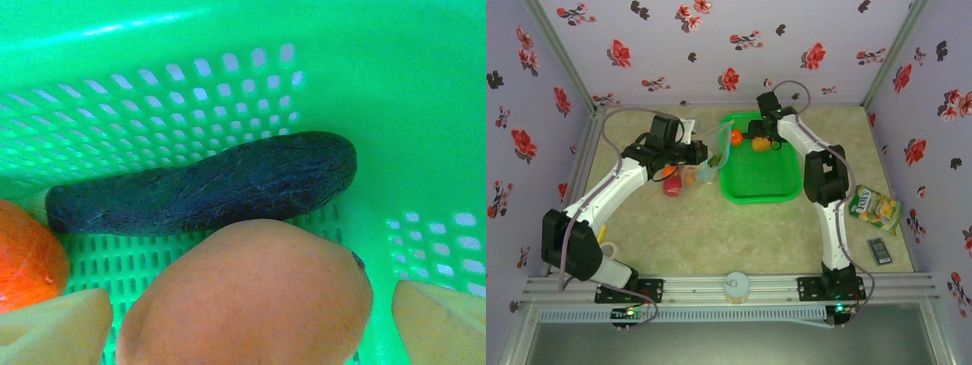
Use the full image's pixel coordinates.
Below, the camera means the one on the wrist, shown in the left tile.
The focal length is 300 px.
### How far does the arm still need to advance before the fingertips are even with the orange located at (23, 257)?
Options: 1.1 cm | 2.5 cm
2.5 cm

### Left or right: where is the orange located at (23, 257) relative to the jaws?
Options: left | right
left

